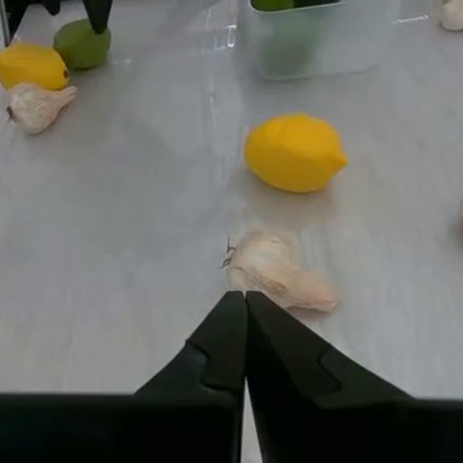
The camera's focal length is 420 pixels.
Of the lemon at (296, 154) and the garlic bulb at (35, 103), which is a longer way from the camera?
The garlic bulb is more distant.
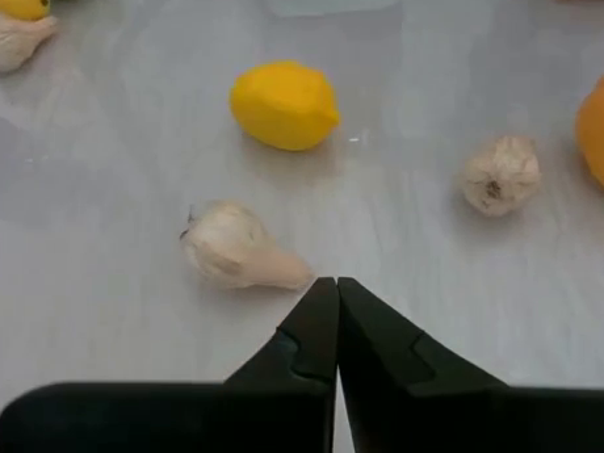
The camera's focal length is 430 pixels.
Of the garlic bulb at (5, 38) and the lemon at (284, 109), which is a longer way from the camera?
The garlic bulb is more distant.
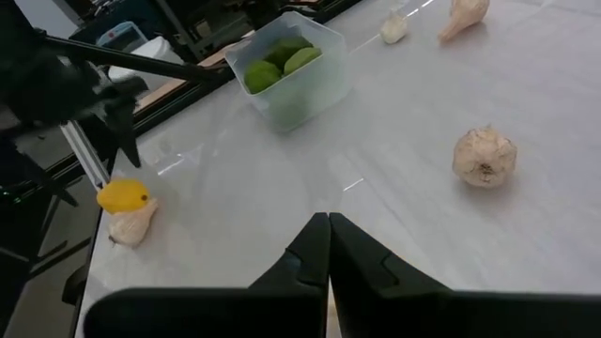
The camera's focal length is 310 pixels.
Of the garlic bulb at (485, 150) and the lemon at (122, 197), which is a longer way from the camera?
The lemon is more distant.
